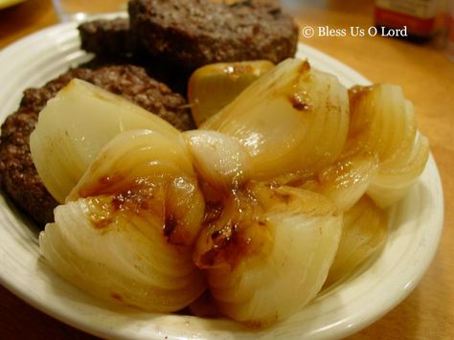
Give the depth of the caramelized onion wedge at 120,256 relative to the camera.
A: 126.0 cm B: 50.7 cm C: 32.2 cm D: 79.9 cm
Answer: C: 32.2 cm
